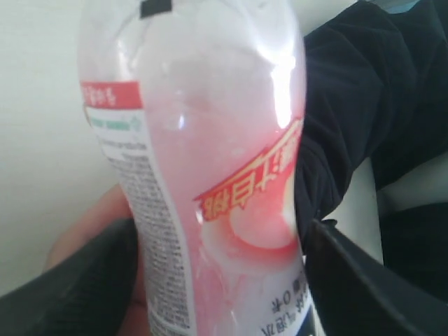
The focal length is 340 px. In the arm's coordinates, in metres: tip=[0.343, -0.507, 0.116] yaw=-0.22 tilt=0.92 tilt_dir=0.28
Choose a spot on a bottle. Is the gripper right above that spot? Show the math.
Bottle: at (215, 231)
Spot straight below the gripper: (227, 244)
Error right in the image ≈ -0.028 m
Error up in the image ≈ 0.010 m
Image right, in the arm's axes = (cos(yaw), sin(yaw)) = (cos(-0.22), sin(-0.22)) = (0.976, -0.218)
Image up, in the arm's axes = (-sin(yaw), cos(yaw)) = (0.218, 0.976)
Move = error right · image right + error up · image up = -0.028 · (0.976, -0.218) + 0.010 · (0.218, 0.976) = (-0.025, 0.016) m
Goal = tip + move = (0.343, -0.507) + (-0.025, 0.016) = (0.318, -0.491) m
Length of the move = √((-0.025)² + 0.016²) = 0.030 m
Lined up (within 0.02 m)? 0.030 ≥ 0.02, so no
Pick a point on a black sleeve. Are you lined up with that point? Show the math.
Black sleeve: at (371, 56)
Spot straight below the gripper: (227, 244)
Error right in the image ≈ 0.249 m
Error up in the image ≈ 0.130 m
Image right, in the arm's axes = (cos(yaw), sin(yaw)) = (cos(-0.22), sin(-0.22)) = (0.976, -0.218)
Image up, in the arm's axes = (-sin(yaw), cos(yaw)) = (0.218, 0.976)
Move = error right · image right + error up · image up = 0.249 · (0.976, -0.218) + 0.130 · (0.218, 0.976) = (0.271, 0.073) m
Goal = tip + move = (0.343, -0.507) + (0.271, 0.073) = (0.614, -0.434) m
Length of the move = √(0.271² + 0.073²) = 0.281 m
Lined up (within 0.02 m)? 0.281 ≥ 0.02, so no
